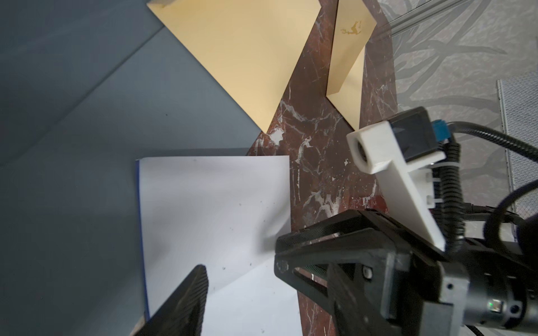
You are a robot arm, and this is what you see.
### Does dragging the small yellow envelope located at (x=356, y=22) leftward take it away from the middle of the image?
No

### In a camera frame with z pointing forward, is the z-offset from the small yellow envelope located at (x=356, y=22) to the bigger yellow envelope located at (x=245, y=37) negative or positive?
Negative

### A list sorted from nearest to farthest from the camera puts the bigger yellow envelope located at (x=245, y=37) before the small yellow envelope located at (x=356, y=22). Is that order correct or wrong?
Correct

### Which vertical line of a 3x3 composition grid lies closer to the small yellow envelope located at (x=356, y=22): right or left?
Right

